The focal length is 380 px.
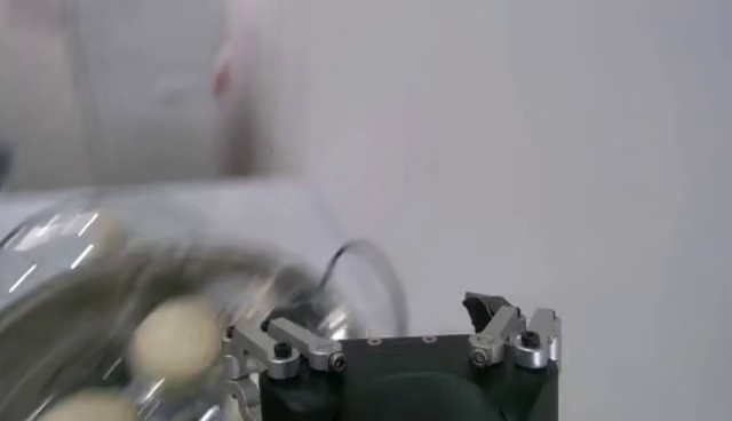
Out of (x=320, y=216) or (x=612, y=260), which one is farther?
(x=320, y=216)

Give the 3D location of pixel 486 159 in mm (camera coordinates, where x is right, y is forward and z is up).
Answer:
(120, 385, 59)

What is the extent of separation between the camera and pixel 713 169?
0.24 metres

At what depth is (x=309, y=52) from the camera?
724 mm

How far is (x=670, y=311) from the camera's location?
25.9cm

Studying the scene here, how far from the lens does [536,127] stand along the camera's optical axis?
336mm

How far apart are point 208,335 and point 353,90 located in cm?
42.7

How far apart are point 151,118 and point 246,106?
0.902ft

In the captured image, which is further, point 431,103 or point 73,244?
point 73,244

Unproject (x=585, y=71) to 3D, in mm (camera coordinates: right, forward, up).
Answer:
(174, 301, 117)

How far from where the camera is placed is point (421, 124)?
469mm

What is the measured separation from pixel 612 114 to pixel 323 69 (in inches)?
20.47

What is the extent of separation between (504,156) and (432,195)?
11.7 cm

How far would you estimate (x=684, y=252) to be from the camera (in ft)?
0.82

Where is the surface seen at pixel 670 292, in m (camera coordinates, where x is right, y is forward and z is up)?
(0.209, 0.258, -0.052)

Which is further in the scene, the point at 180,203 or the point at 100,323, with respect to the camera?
the point at 180,203

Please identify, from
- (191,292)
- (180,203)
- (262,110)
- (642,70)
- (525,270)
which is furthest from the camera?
(262,110)

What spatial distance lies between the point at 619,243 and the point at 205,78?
3.639ft

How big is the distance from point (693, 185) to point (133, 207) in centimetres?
77.3

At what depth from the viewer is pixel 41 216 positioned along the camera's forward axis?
1.990ft

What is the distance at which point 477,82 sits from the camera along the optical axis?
391 millimetres

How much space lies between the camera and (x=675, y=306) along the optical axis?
0.26 meters

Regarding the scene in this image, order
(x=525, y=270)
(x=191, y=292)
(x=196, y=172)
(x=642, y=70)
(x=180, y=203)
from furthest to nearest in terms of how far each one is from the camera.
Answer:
1. (x=196, y=172)
2. (x=180, y=203)
3. (x=191, y=292)
4. (x=525, y=270)
5. (x=642, y=70)
